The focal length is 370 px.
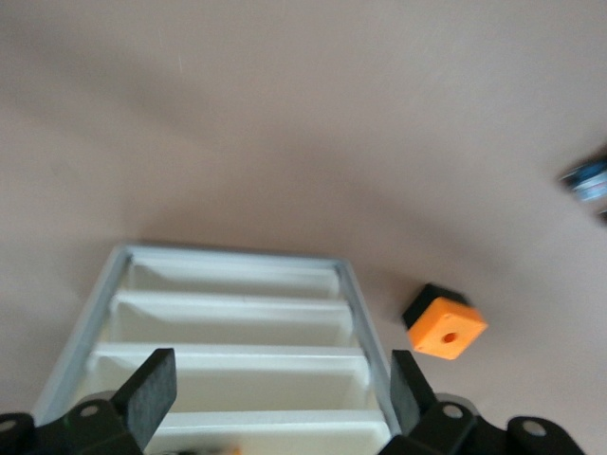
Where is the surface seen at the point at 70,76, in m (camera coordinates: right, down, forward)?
(-0.221, -0.146, 0.341)

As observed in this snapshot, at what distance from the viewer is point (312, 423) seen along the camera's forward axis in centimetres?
28.9

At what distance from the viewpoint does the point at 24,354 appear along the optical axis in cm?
53.3

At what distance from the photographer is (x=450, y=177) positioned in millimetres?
437

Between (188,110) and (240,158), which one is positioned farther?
(240,158)

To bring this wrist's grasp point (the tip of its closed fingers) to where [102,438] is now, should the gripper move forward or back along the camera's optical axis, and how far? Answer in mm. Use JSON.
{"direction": "back", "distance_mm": 70}

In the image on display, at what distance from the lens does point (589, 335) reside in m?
0.63

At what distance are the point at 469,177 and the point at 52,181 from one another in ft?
1.55

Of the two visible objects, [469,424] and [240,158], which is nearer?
[469,424]

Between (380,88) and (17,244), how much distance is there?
1.485ft

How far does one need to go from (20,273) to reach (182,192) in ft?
0.79

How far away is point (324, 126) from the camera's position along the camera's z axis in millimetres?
390

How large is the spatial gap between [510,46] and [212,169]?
330 millimetres

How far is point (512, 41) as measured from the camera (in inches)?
14.18

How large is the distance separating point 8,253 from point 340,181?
407 millimetres

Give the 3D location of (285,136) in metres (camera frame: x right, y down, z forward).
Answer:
(-0.023, -0.102, 0.392)

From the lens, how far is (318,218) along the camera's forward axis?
452 millimetres

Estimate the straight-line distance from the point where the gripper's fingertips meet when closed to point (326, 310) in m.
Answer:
0.25

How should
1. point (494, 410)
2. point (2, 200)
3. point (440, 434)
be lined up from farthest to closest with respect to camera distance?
1. point (494, 410)
2. point (2, 200)
3. point (440, 434)

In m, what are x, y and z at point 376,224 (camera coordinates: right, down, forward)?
(0.088, -0.009, 0.464)

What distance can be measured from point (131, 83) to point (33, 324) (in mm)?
375

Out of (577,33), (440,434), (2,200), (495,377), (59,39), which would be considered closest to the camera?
(440,434)

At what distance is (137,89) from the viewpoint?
1.159ft

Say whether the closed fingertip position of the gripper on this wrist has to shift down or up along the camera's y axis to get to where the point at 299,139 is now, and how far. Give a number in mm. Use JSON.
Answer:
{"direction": "up", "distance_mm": 161}

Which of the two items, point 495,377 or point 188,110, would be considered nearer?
point 188,110

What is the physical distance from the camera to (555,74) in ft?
1.25

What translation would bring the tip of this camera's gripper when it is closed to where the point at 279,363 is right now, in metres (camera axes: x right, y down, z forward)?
(-0.015, 0.061, 0.180)
